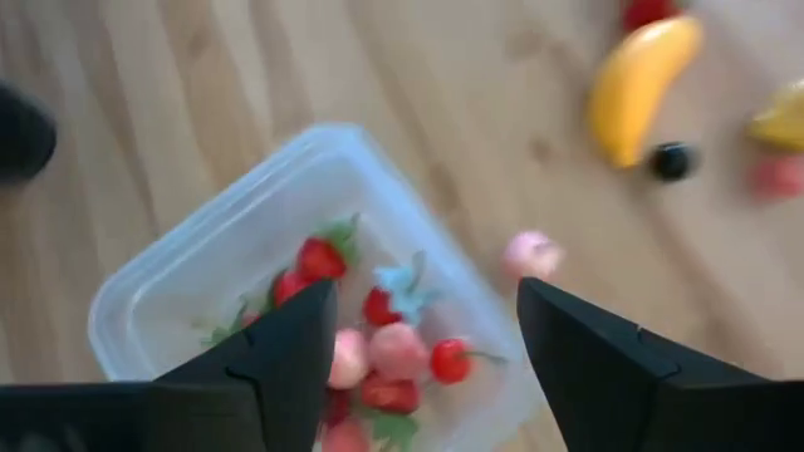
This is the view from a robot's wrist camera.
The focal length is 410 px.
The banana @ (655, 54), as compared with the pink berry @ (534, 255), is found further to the right in the image.
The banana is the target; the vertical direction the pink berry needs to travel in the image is up.
